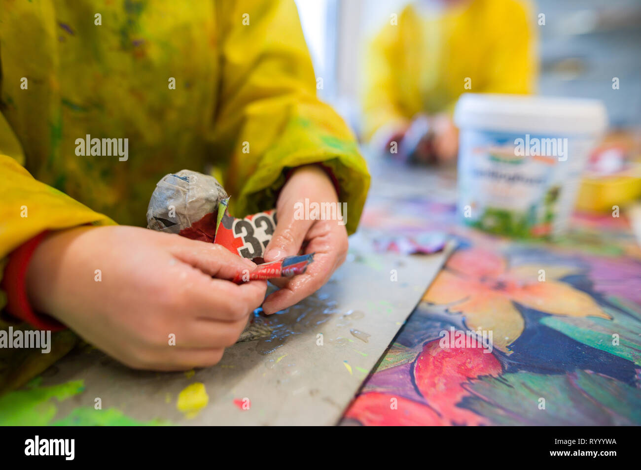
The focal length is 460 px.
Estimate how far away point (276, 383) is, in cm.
21.3
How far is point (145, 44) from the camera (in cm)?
30.0
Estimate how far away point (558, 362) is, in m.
0.240
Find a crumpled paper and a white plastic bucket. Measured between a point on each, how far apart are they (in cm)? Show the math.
Crumpled paper: at (183, 200), depth ≈ 23.0 cm
White plastic bucket: at (523, 160), depth ≈ 39.3 cm
Difference across the image ≈ 24.6 cm
Depth difference = 39.3 - 23.0 = 16.3 cm
Distance = sqrt(difference across the image^2 + depth difference^2) = sqrt(24.6^2 + 16.3^2) = 29.5 cm
